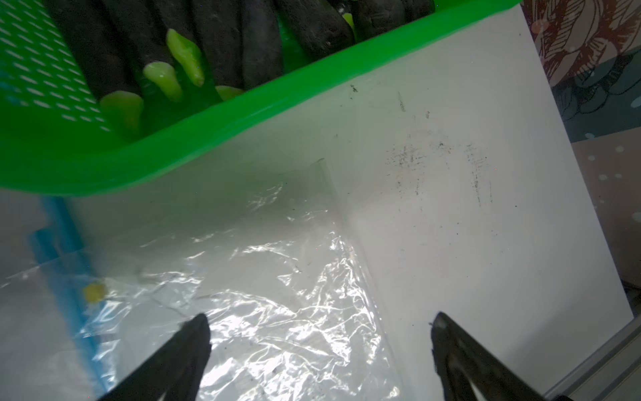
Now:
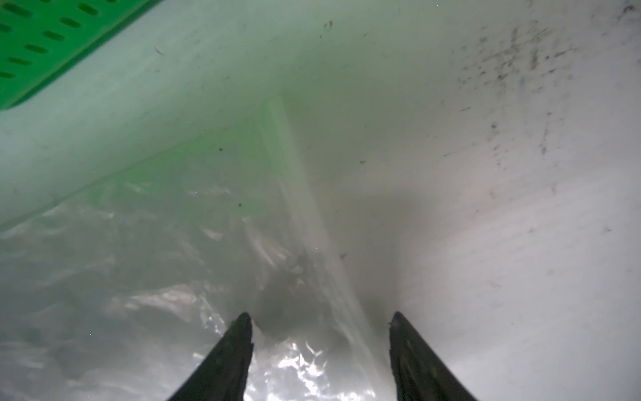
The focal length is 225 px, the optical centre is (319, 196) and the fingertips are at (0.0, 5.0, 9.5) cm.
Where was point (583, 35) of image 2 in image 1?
[427, 151]
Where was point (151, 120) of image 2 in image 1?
[254, 167]
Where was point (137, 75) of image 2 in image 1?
[249, 146]
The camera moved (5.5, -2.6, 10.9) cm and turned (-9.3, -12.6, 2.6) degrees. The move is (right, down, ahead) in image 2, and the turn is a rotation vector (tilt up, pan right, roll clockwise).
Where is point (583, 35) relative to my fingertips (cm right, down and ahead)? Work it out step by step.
Same point in image 1: (427, 151)
Lens distortion: small
With the camera's turn undone = (427, 151) rotated by (9.3, 12.6, -2.6) degrees = (501, 94)
Shift in x = 501 - 583 = -82 px
Pixels from centre = 501 - 319 = 182 px
Depth = (focal length * move right - pixels from centre * move ahead) / shift = (225 * 5.5 - 182 * 10.9) / (-82) = (1237.5 - 1983.8) / (-82) = -746.3 / (-82) = 9.1 cm
Right of the camera ≈ 10.8 cm
Down from the camera ≈ -6.1 cm
From the fingertips = (right, down, depth) - fingertips = (10.8, -6.1, 9.1) - (0.0, 5.0, 9.5) = (10.8, -11.1, -0.4) cm
Is that point where the fingertips would close? no
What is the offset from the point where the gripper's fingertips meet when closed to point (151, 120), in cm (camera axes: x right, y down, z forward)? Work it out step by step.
Same point in image 1: (254, 167)
Lens distortion: small
With the camera's turn undone = (254, 167) rotated by (9.3, 12.6, -2.6) degrees = (302, 132)
Shift in x = 302 - 151 = 151 px
Pixels from centre = 302 - 319 = -17 px
Depth = (focal length * move right - pixels from centre * move ahead) / shift = (225 * 5.5 - (-17) * 10.9) / 151 = (1237.5 - (-185.3)) / 151 = 1422.8 / 151 = 9.4 cm
Right of the camera ≈ -7.0 cm
Down from the camera ≈ -2.9 cm
From the fingertips = (right, down, depth) - fingertips = (-7.0, -2.9, 9.4) - (0.0, 5.0, 9.5) = (-7.0, -7.9, -0.1) cm
Is that point where the fingertips would close? no
